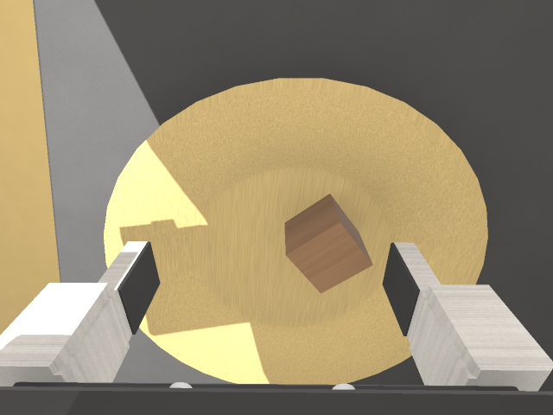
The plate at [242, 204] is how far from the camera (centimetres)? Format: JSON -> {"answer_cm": 14.4}
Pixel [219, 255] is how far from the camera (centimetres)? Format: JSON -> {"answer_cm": 15.8}
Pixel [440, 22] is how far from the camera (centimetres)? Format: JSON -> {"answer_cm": 11.4}
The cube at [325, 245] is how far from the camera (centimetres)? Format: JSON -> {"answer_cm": 12.4}
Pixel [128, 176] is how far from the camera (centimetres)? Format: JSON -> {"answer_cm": 12.3}
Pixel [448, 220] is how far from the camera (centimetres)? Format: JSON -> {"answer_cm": 13.7}
